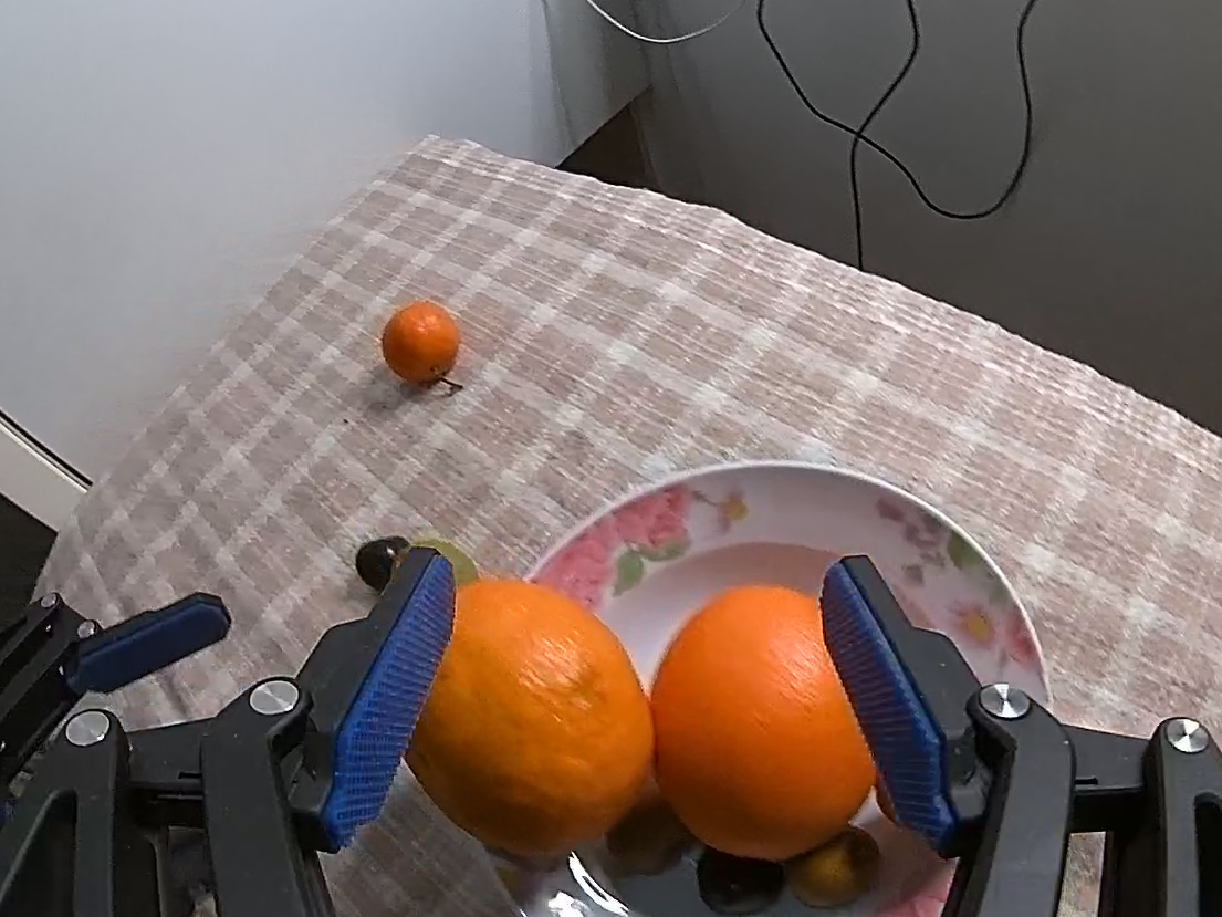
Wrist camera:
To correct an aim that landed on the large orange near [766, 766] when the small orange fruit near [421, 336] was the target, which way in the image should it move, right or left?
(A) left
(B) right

(A)

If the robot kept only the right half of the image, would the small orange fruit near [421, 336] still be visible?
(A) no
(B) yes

(A)

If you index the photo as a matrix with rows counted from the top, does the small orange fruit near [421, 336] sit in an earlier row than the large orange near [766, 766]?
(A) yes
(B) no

(A)

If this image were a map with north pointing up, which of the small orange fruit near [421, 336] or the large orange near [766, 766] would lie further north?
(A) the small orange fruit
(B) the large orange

(A)

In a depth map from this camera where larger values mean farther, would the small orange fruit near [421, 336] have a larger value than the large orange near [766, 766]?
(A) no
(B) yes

(B)

